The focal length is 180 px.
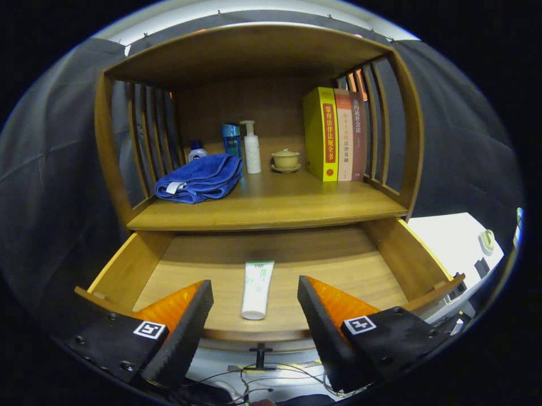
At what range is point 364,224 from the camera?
1.373 ft

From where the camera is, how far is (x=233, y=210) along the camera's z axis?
32.7cm

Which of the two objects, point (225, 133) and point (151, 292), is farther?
point (225, 133)

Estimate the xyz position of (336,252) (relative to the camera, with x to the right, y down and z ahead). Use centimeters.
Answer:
(14.3, 12.1, 35.8)

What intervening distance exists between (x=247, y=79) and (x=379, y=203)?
0.59m

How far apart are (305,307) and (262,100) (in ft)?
2.07

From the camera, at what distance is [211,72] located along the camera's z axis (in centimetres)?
36.8

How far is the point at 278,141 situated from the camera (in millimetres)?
564

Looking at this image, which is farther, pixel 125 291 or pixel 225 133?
pixel 225 133

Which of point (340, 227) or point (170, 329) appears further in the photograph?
point (340, 227)

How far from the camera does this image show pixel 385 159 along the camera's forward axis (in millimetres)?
334

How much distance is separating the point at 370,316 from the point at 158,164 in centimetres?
55.9

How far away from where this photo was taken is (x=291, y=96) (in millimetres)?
502

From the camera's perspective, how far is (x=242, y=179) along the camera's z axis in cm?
51.7

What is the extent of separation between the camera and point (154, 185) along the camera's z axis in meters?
0.40

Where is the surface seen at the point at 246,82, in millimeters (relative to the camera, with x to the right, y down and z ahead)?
(-71, -481, 487)

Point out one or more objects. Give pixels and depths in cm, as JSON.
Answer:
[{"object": "open drawer", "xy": [398, 256], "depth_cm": 26.6}, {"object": "tube", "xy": [257, 288], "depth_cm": 26.1}]

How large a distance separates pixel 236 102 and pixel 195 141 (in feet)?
0.68
